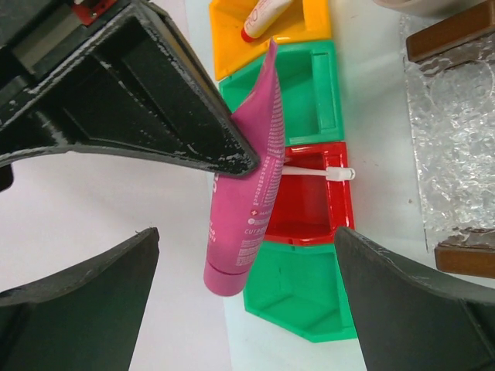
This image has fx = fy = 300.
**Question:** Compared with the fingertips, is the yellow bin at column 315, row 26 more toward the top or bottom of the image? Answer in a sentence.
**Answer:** The yellow bin at column 315, row 26 is closer to the top edge than the fingertips.

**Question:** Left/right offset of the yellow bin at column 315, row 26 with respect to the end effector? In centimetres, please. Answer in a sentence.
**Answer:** The arm's lateral step to align the jaws with the yellow bin at column 315, row 26 is 8.0 centimetres to the right.

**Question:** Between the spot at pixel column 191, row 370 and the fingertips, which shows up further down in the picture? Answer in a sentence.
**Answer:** In the picture, the spot at pixel column 191, row 370 appears further down.

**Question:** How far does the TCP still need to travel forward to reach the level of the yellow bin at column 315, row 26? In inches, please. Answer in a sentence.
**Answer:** Ignoring sideways offset, the yellow bin at column 315, row 26 is ahead of the fingertips along the gripper's axis by 11.5 inches.

